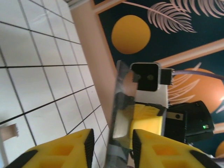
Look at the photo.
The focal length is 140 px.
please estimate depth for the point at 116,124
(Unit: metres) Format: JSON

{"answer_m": 0.101}

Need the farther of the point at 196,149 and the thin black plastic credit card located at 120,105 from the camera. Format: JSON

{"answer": "thin black plastic credit card located at 120,105"}

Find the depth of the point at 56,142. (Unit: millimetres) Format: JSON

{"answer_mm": 71}

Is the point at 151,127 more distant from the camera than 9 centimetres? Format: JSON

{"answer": true}

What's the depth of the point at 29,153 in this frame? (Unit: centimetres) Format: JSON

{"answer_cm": 6.1}

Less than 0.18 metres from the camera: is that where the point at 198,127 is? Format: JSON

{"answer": false}

